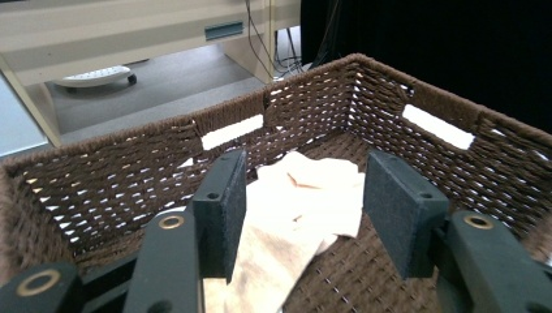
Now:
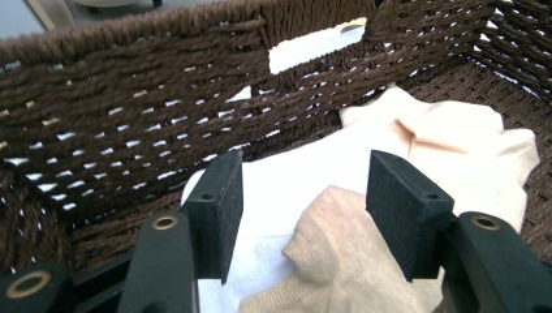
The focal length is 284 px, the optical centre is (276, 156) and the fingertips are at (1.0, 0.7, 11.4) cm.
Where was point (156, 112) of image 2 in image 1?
[135, 176]
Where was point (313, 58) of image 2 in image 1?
[232, 138]
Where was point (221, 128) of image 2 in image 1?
[175, 184]
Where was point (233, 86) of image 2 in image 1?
[181, 159]
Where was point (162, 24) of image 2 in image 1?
[140, 131]
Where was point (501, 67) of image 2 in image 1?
[364, 134]
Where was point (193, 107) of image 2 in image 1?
[157, 172]
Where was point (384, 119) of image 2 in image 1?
[283, 172]
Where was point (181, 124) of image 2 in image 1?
[150, 182]
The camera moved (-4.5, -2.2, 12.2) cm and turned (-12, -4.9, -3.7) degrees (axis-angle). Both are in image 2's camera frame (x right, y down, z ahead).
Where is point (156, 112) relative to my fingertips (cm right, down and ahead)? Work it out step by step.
In image 1: (135, 176)
Lens distortion: small
With the camera's turn undone = (135, 176) rotated by (12, 4.9, 3.7) degrees = (164, 108)
Shift in x = 164 − 156 = 8 px, too small to triangulate
Depth by eye ≈ 15.5 cm
Right of the camera = (x − centre x) × depth / focal length = (156 − 276) × 15.5 / 284 = -6.5 cm
Down from the camera = (y − centre y) × depth / focal length = (112 − 156) × 15.5 / 284 = -2.4 cm
Offset = (right, down, depth) − fingertips = (-6.5, -2.4, 15.5) − (1.0, 0.7, 11.4) = (-7.5, -3.1, 4.1) cm
Between the fingers? no
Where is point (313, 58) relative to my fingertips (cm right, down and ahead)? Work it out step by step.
In image 1: (232, 138)
Lens distortion: small
With the camera's turn undone = (232, 138) rotated by (12, 4.9, 3.7) degrees = (259, 75)
Shift in x = 259 − 313 = -54 px
Pixels from centre = 259 − 276 = -17 px
Depth = (focal length × move right − pixels from centre × move ahead) / shift = (284 × (-4.5) − (-17) × 12.2) / (-54) = (-1278 − (-207.4)) / (-54) = -1070.6 / (-54) = 19.8 cm
Right of the camera = (x − centre x) × depth / focal length = (313 − 276) × 19.8 / 284 = 2.6 cm
Down from the camera = (y − centre y) × depth / focal length = (58 − 156) × 19.8 / 284 = -6.8 cm
Offset = (right, down, depth) − fingertips = (2.6, -6.8, 19.8) − (1.0, 0.7, 11.4) = (1.6, -7.5, 8.4) cm
Between the fingers? no
